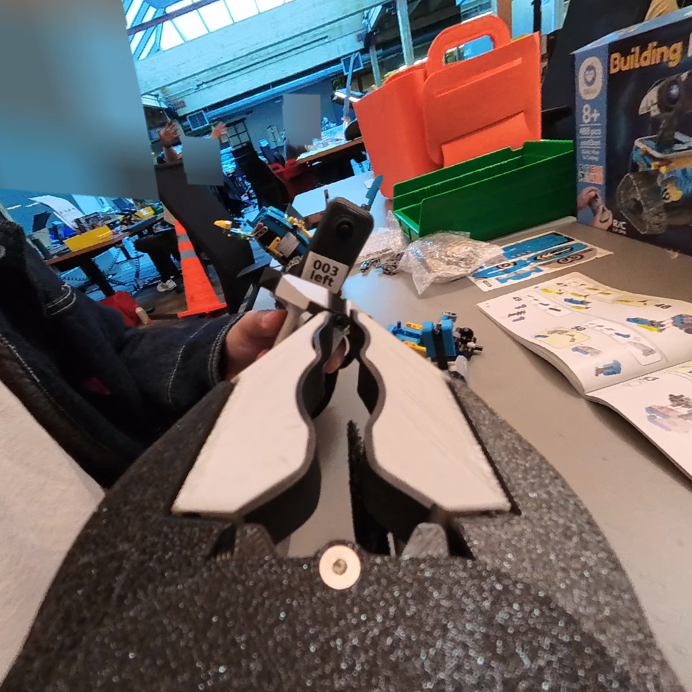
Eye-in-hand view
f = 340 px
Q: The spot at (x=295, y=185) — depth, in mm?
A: about 3100 millimetres
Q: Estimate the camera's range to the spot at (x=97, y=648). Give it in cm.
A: about 4.3 centimetres
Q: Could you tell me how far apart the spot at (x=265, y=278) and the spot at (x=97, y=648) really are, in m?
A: about 0.222 metres
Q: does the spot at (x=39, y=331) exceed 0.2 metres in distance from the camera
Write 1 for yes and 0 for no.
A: 1
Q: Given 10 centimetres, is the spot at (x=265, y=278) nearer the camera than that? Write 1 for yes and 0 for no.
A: 0
